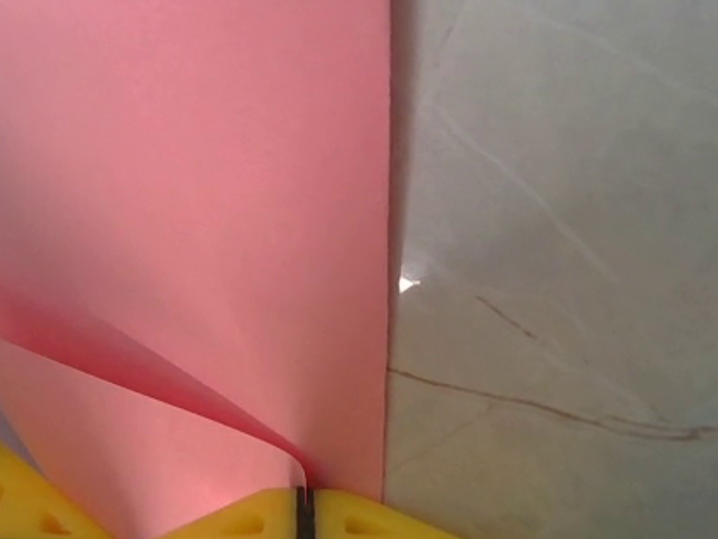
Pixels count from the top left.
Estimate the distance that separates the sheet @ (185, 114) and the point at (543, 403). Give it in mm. 50 millimeters
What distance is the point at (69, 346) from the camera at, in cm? 11 centimeters
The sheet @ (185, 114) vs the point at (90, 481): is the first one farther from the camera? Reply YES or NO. NO
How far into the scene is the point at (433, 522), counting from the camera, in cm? 8 centimeters
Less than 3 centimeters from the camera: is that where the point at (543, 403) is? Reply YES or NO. NO
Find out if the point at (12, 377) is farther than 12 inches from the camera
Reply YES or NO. NO
